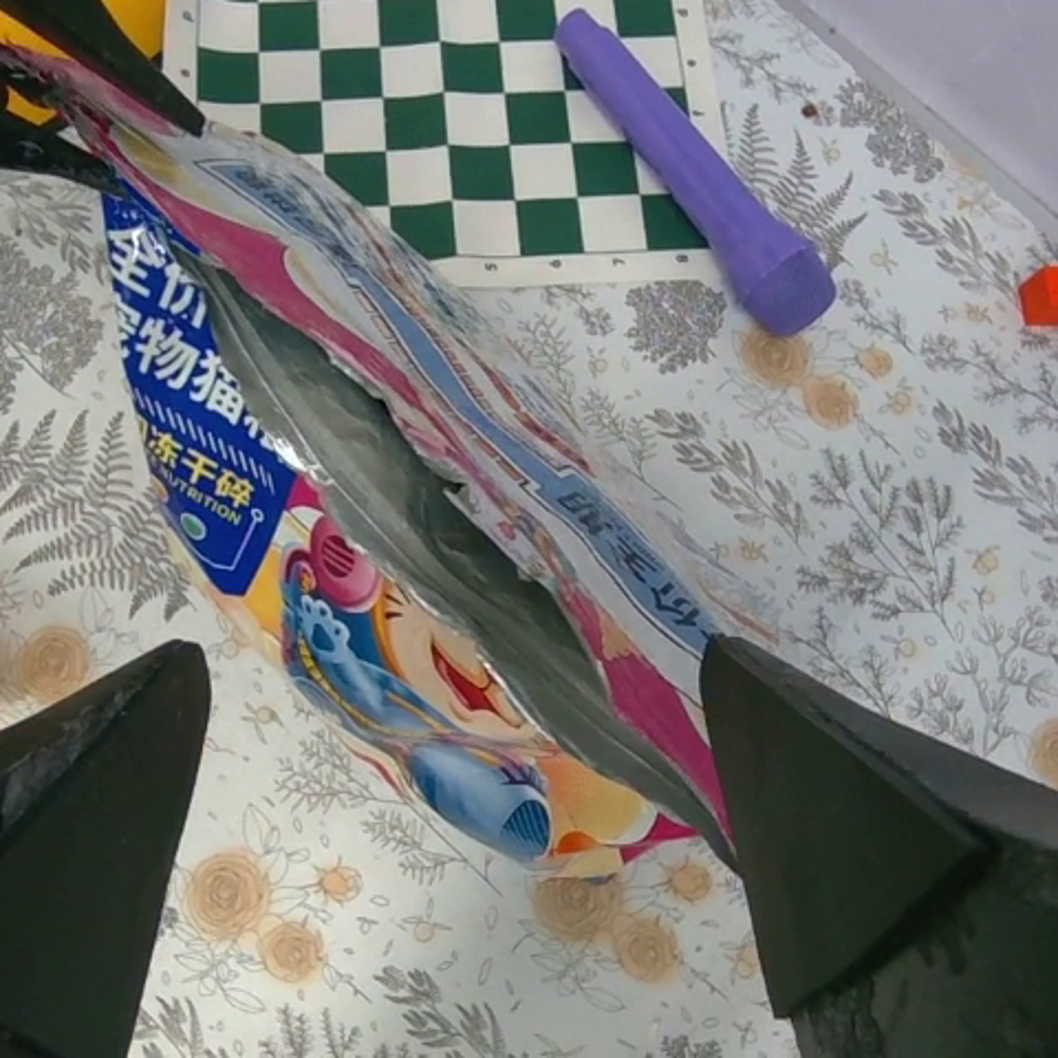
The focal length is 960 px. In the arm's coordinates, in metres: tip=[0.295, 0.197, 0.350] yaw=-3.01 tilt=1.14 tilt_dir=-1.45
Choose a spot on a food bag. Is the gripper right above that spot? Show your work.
Food bag: at (479, 616)
Spot straight below the gripper: (449, 730)
Offset right in the image ≈ 0.005 m
Offset up in the image ≈ 0.017 m
Image right, in the arm's axes = (cos(yaw), sin(yaw)) = (cos(-3.01), sin(-3.01)) = (-0.991, -0.131)
Image up, in the arm's axes = (-sin(yaw), cos(yaw)) = (0.131, -0.991)
Move = offset right · image right + offset up · image up = 0.005 · (-0.991, -0.131) + 0.017 · (0.131, -0.991) = (-0.003, -0.018) m
New position = tip + move = (0.295, 0.197) + (-0.003, -0.018) = (0.292, 0.179) m
Length of the move = √((-0.003)² + (-0.018)²) = 0.018 m
Lined up (within 0.02 m)? 0.018 < 0.02, so yes
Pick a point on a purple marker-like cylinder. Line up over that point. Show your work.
Purple marker-like cylinder: at (776, 270)
Spot straight below the gripper: (449, 730)
Offset right in the image ≈ 0.174 m
Offset up in the image ≈ 0.249 m
Image right, in the arm's axes = (cos(yaw), sin(yaw)) = (cos(-3.01), sin(-3.01)) = (-0.991, -0.131)
Image up, in the arm's axes = (-sin(yaw), cos(yaw)) = (0.131, -0.991)
Move = offset right · image right + offset up · image up = 0.174 · (-0.991, -0.131) + 0.249 · (0.131, -0.991) = (-0.140, -0.270) m
New position = tip + move = (0.295, 0.197) + (-0.140, -0.270) = (0.155, -0.073) m
Length of the move = √((-0.140)² + (-0.270)²) = 0.304 m
Lined up before the move (within 0.02 m)? 0.304 ≥ 0.02, so no
